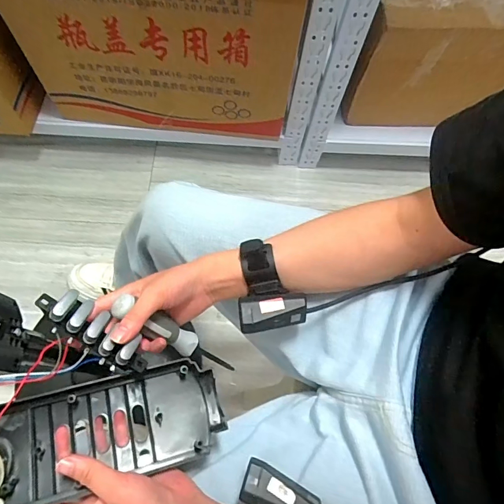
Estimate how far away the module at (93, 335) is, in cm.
37.4
